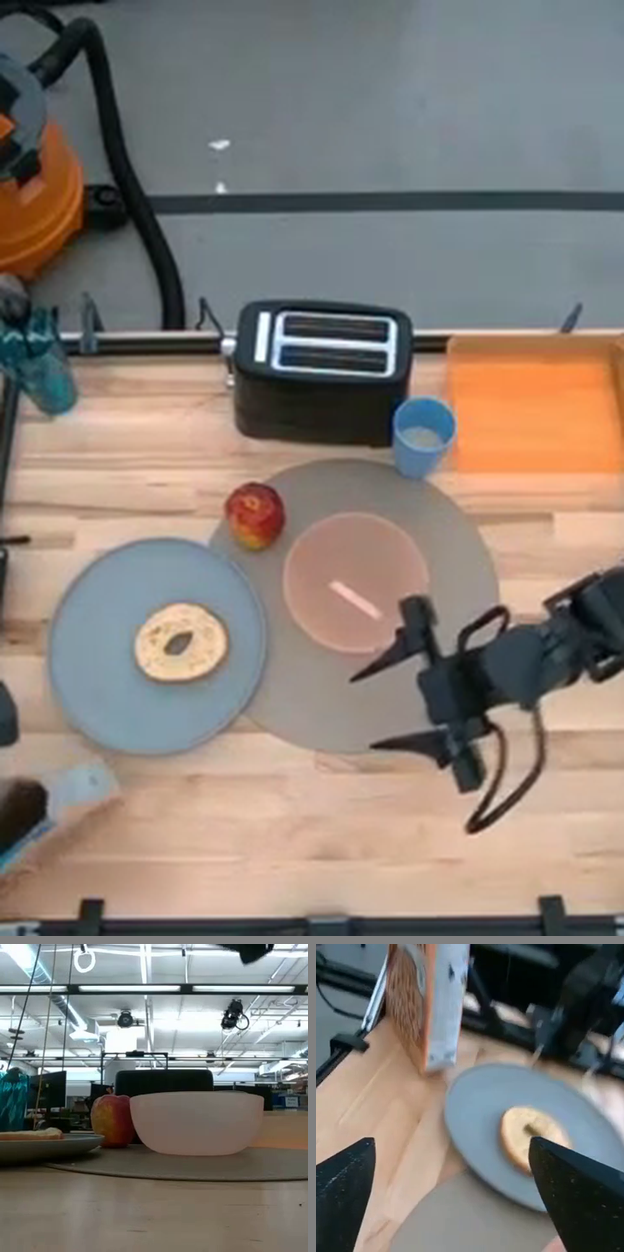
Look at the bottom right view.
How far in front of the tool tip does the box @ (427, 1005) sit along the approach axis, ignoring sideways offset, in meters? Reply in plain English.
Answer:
The approach depth from the fingertips to the box @ (427, 1005) is about 0.287 meters.
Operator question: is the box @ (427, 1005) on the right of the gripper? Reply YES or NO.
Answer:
NO
